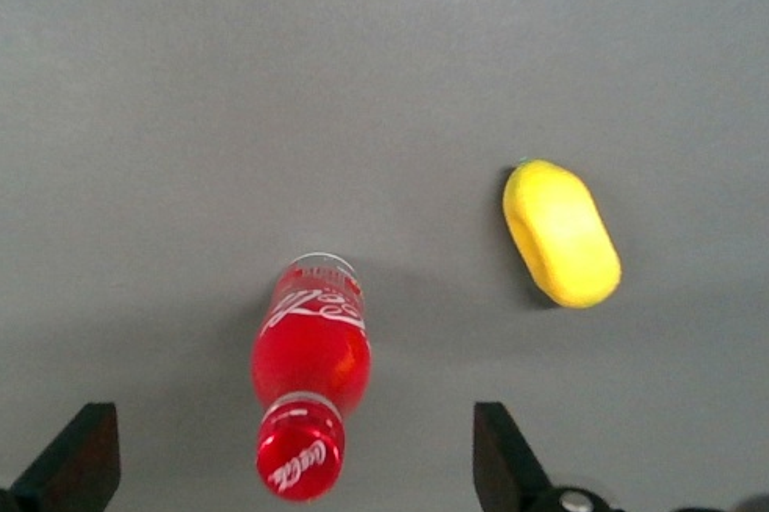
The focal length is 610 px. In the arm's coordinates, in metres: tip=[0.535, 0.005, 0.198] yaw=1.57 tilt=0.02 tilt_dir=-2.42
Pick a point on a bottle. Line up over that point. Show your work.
Bottle: at (309, 364)
Going straight down, the gripper lands at: (307, 309)
Error right in the image ≈ 0.002 m
Error up in the image ≈ -0.012 m
Image right, in the arm's axes = (cos(yaw), sin(yaw)) = (cos(1.57), sin(1.57)) = (0.001, 1.000)
Image up, in the arm's axes = (-sin(yaw), cos(yaw)) = (-1.000, 0.001)
Move = error right * image right + error up * image up = 0.002 * (0.001, 1.000) + (-0.012) * (-1.000, 0.001) = (0.012, 0.002) m
New position = tip + move = (0.535, 0.005) + (0.012, 0.002) = (0.547, 0.007) m
Length of the move = sqrt(0.012^2 + 0.002^2) = 0.012 m
Lined up before the move (within 0.02 m)? 0.012 < 0.02, so yes
